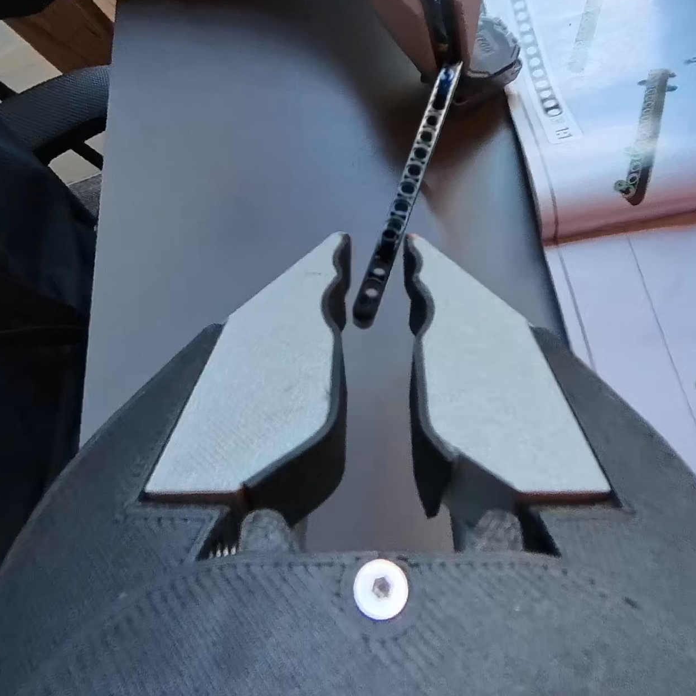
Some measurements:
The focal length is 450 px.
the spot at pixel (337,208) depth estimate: 21.2 cm
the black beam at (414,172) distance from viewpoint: 15.5 cm
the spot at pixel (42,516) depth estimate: 6.8 cm
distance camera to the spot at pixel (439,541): 16.9 cm
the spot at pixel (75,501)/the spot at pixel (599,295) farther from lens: the spot at pixel (599,295)
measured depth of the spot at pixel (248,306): 10.2 cm
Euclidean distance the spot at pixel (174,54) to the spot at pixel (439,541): 31.7 cm
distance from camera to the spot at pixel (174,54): 27.6 cm
